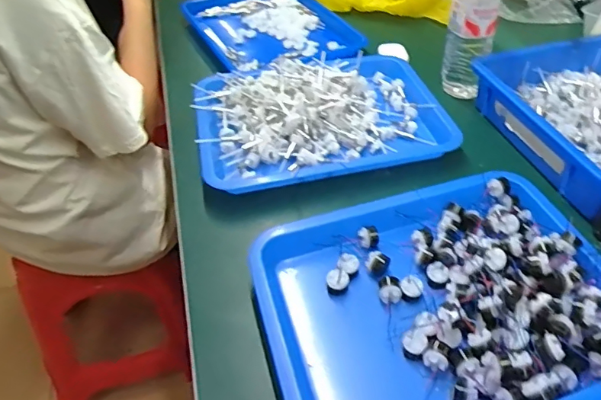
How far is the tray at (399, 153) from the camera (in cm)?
68.3
